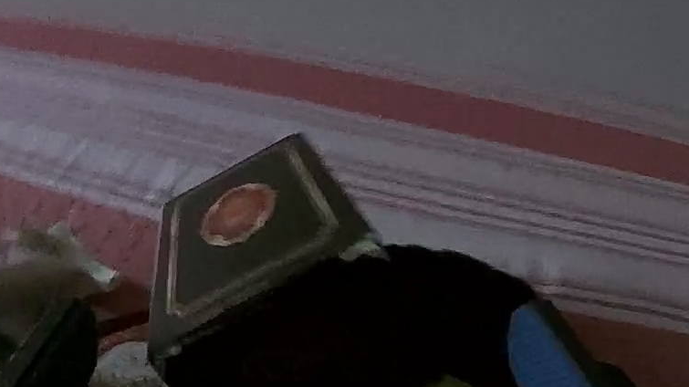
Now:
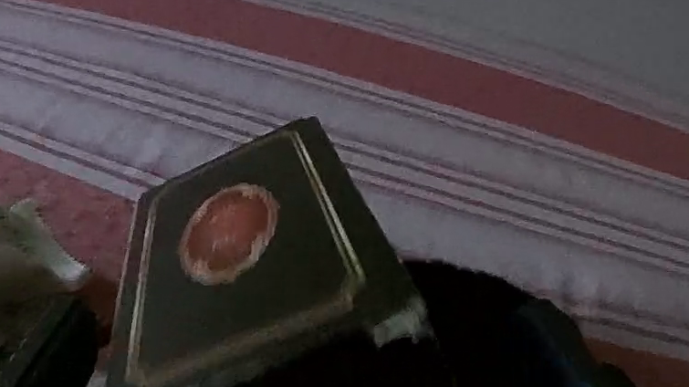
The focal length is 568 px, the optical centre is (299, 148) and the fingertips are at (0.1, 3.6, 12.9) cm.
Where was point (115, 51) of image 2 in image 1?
[126, 97]
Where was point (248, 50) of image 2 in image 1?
[244, 91]
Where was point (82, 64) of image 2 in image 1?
[98, 109]
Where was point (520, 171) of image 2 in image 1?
[492, 178]
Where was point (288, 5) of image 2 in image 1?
[278, 53]
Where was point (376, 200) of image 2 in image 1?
[361, 209]
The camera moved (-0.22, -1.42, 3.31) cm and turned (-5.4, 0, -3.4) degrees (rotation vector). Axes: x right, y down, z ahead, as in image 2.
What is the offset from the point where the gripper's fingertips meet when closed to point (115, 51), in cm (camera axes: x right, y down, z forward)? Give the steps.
Same point in image 1: (126, 97)
Lens distortion: too large to triangulate
Depth ≈ 27.1 cm
Right of the camera ≈ -9.2 cm
Down from the camera ≈ -4.9 cm
From the fingertips = (right, down, depth) - fingertips = (-9.2, -4.9, 27.1) - (0.1, 3.6, 12.9) = (-9.3, -8.5, 14.2) cm
Between the fingers? no
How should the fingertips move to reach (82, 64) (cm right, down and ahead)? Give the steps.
Same point in image 1: (98, 109)
Lens distortion: too large to triangulate
Depth ≈ 26.0 cm
Right of the camera ≈ -10.6 cm
Down from the camera ≈ -4.1 cm
From the fingertips = (right, down, depth) - fingertips = (-10.6, -4.1, 26.0) - (0.1, 3.6, 12.9) = (-10.7, -7.7, 13.1) cm
Between the fingers? no
